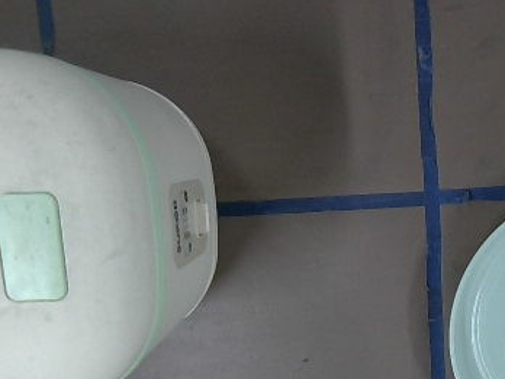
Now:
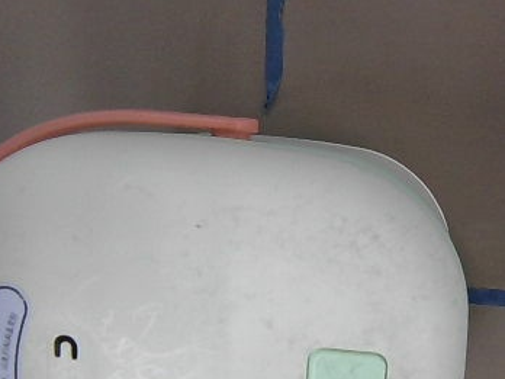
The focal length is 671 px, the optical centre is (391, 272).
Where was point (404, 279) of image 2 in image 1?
[59, 129]
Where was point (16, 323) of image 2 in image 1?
out of view
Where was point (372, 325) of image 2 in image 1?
[38, 169]
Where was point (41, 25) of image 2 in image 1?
out of view
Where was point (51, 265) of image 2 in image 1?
out of view
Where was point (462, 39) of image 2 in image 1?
out of view
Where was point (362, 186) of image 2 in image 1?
[19, 61]
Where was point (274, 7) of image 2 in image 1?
out of view
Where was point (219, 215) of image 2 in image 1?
out of view
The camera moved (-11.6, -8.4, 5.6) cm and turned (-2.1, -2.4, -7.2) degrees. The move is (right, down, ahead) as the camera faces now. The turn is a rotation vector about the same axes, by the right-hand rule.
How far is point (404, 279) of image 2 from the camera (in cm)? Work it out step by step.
Match in image 1: (59, 129)
Lens distortion: small
With the camera's turn undone = (59, 129) rotated by (2.1, 2.4, 7.2) degrees = (112, 68)
Parallax in x = 112 - 404 = -292 px
Pixels from centre = 112 - 391 = -279 px
Depth = (focal length * move right - pixels from centre * move ahead) / parallax = (671 * (-11.6) - (-279) * 5.6) / (-292) = (-7783.6 - (-1562.4)) / (-292) = -6221.2 / (-292) = 21.3 cm
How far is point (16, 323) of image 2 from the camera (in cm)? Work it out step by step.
Match in image 1: out of view, so can't triangulate
Depth by eye ≈ 21.9 cm
